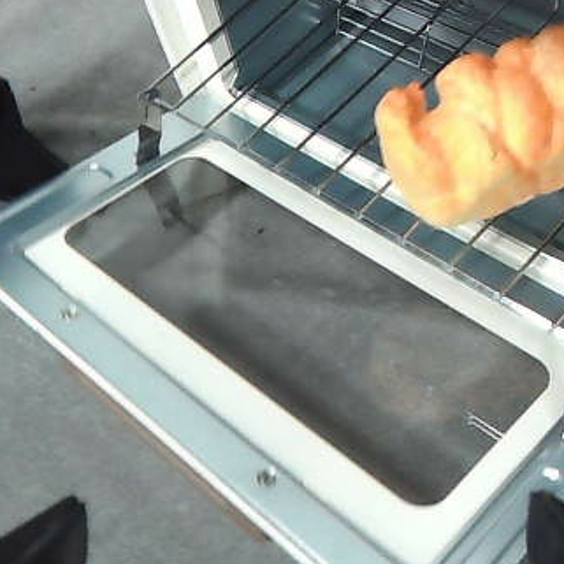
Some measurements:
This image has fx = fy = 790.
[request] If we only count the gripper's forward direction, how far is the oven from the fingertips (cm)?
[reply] 24.7 cm.
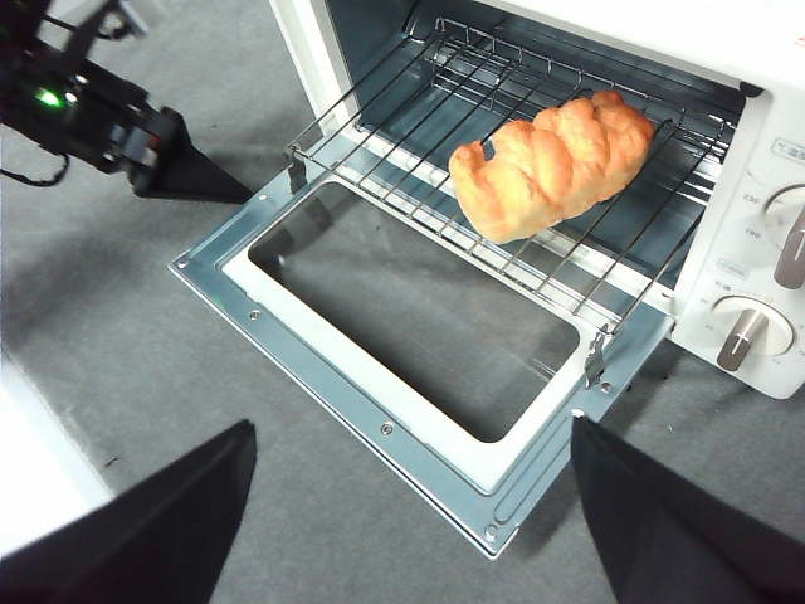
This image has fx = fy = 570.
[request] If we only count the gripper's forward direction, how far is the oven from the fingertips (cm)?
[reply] 24.2 cm.
